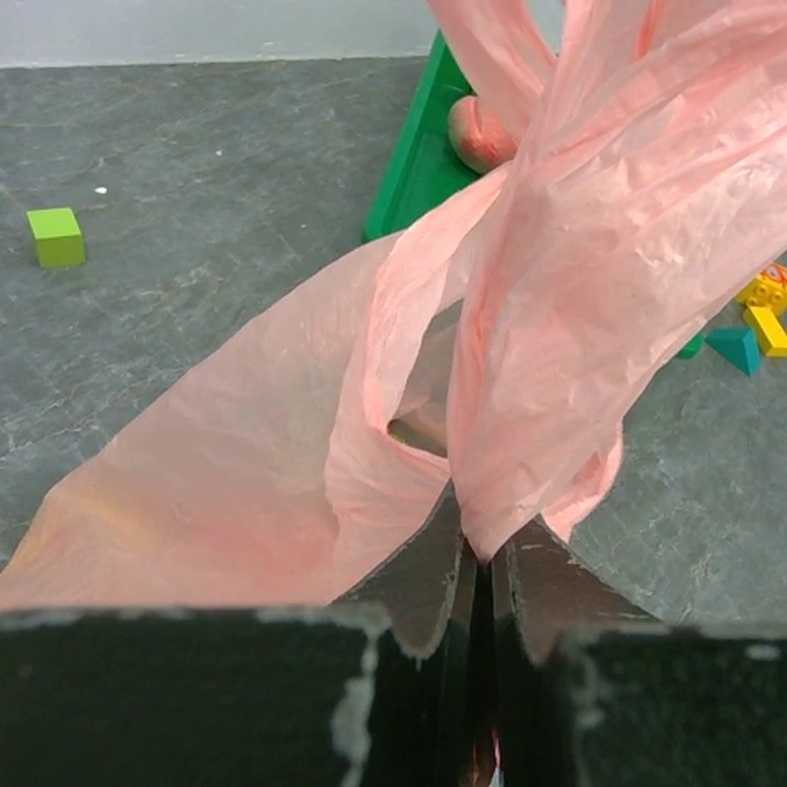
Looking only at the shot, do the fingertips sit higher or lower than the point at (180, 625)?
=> higher
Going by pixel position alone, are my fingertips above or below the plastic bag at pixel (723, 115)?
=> below
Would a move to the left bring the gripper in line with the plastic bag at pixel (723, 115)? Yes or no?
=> no
